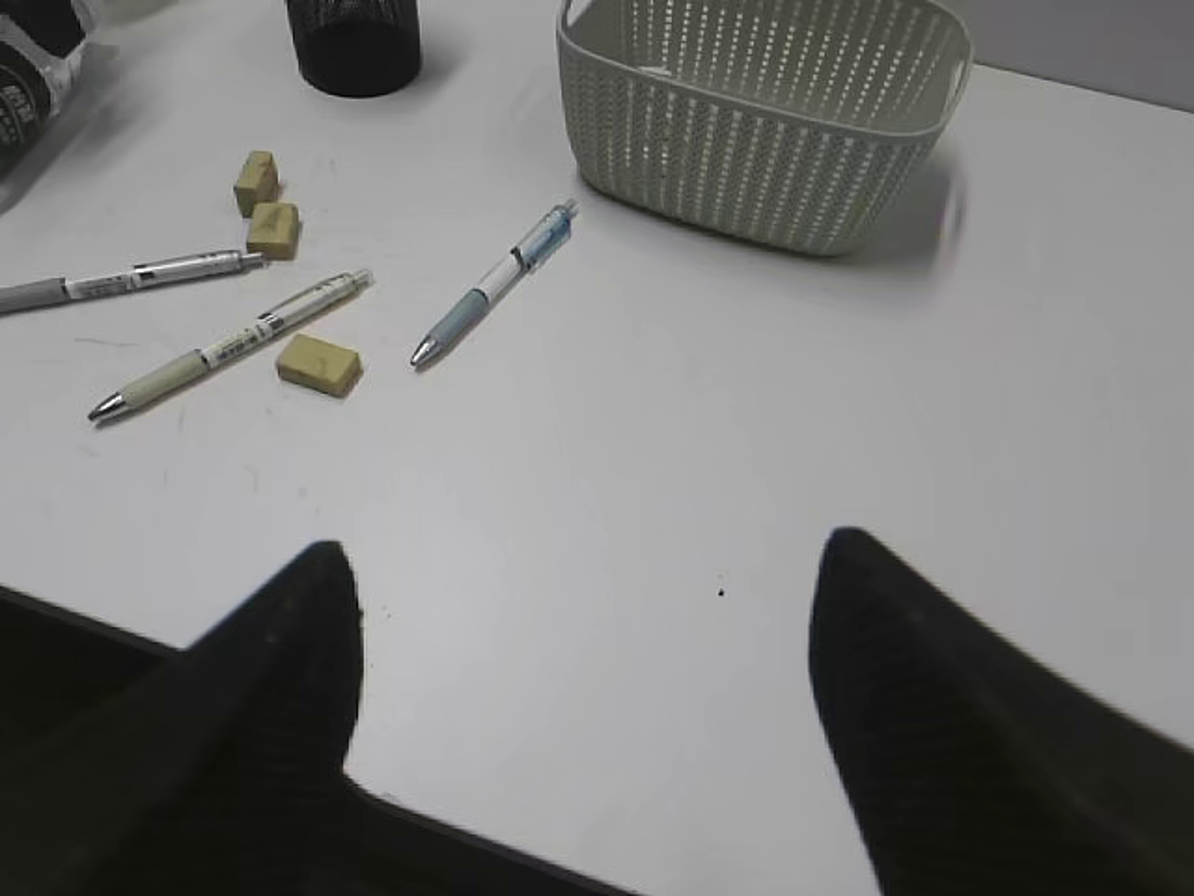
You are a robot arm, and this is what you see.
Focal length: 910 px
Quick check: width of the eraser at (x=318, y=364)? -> Side to side, the width of the eraser at (x=318, y=364) is about 0.8 in.
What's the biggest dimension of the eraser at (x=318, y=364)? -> The true length of the eraser at (x=318, y=364), not its pixel size, is 1.4 in.
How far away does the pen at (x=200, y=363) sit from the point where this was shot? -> The camera's distance to the pen at (x=200, y=363) comes out to 16.6 in.
